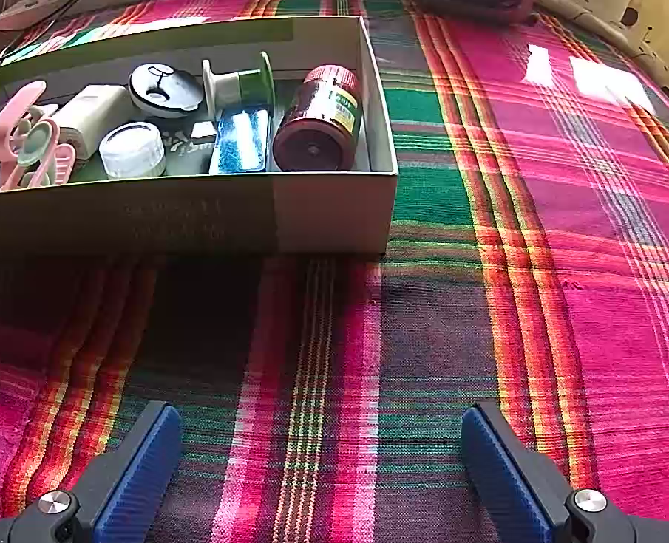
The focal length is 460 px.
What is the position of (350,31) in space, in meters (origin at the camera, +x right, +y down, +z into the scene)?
(0.010, -0.136, 0.231)

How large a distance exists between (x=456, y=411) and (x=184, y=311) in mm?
91

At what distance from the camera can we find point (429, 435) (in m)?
0.12

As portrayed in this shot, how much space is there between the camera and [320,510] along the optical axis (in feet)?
0.34

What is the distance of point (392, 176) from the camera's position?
13.5cm

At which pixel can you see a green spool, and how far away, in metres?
(239, 82), 0.193 metres

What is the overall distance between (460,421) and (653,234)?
0.14 m

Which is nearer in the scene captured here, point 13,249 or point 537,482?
point 537,482

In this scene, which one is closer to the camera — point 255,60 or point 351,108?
point 351,108

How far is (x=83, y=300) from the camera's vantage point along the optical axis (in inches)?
5.70

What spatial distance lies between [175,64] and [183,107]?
5.8cm

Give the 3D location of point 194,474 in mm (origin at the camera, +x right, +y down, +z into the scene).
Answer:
(-37, 54, 109)

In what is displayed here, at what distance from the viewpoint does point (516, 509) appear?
76mm

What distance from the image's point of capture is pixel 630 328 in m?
0.14

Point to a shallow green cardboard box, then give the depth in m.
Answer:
[143,222], 0.144 m

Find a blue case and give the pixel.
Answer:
(239, 139)

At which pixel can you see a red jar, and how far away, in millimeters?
(321, 119), 159 millimeters

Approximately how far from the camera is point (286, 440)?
0.12 m

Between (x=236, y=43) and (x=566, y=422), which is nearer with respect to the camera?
(x=566, y=422)

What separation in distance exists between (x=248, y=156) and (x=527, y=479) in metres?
0.14

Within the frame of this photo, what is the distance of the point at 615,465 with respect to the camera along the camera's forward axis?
4.33 inches

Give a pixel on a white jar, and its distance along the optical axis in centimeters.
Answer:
[132, 150], 17.0 centimeters
